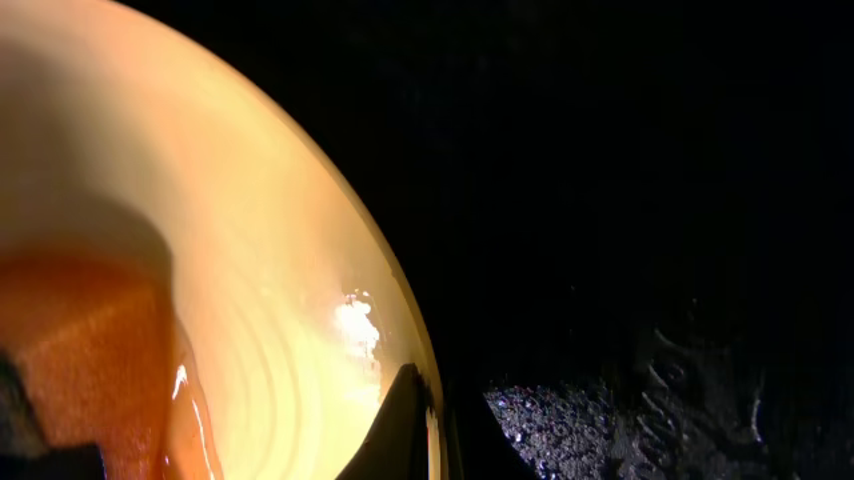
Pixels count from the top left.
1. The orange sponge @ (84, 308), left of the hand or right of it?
Left.
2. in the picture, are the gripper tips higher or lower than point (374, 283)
Lower.
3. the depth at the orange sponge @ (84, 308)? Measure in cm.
10.9 centimetres.
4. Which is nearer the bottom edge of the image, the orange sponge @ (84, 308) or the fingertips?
The fingertips.
